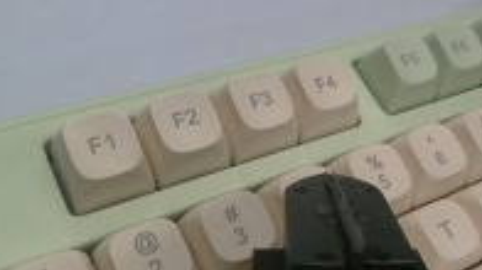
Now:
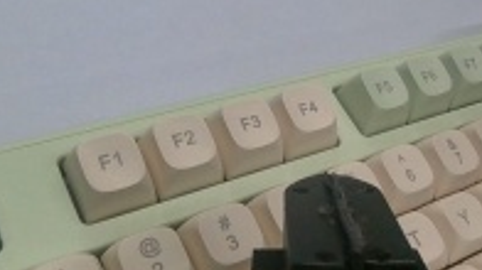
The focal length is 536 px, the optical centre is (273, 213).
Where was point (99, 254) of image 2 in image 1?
[89, 250]
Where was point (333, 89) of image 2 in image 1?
[353, 62]
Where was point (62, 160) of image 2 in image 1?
[49, 143]
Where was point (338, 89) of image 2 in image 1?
[358, 62]
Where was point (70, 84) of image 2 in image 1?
[63, 59]
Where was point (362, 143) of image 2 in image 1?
[386, 122]
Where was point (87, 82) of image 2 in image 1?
[82, 57]
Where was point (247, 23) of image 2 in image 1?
out of view
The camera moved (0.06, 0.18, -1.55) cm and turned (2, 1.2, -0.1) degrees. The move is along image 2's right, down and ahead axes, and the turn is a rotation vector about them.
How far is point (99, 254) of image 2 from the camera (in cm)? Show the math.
Match in image 1: (89, 250)
Lens distortion: small
With the camera's turn undone = (89, 250) rotated by (-2, -1.2, 0.1) degrees = (76, 269)
Parallax in x = 76 - 99 = -23 px
Pixels from centre = 76 - 273 = -197 px
Depth = (focal length × move right - pixels from centre × move ahead) / parallax = (536 × 0.06 - (-197) × (-1.55)) / (-23) = (32.16 - 305.35) / (-23) = -273.19 / (-23) = 11.9 cm
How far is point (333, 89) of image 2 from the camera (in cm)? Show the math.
Match in image 1: (353, 62)
Lens distortion: small
With the camera's turn undone = (353, 62) rotated by (-2, -1.2, 0.1) degrees = (341, 83)
Parallax in x = 341 - 333 = 8 px, too small to triangulate
Depth by eye ≈ 16.8 cm
